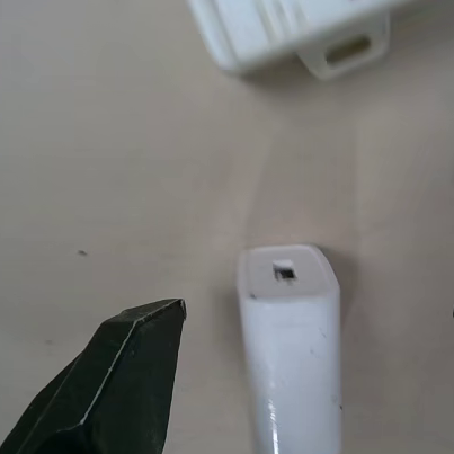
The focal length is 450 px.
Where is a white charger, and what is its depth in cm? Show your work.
Location: (288, 352)
Edges: (246, 360), (339, 355)
Apparent size = sqrt((339 - 246)^2 + (360 - 355)^2) = 93 px
Actual size ≈ 2.4 cm
Depth = focal length * actual size / apparent size = 450 * 2.4 / 93 = 11.6 cm
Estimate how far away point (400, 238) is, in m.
0.141
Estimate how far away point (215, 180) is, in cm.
12.8
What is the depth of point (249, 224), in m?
0.134
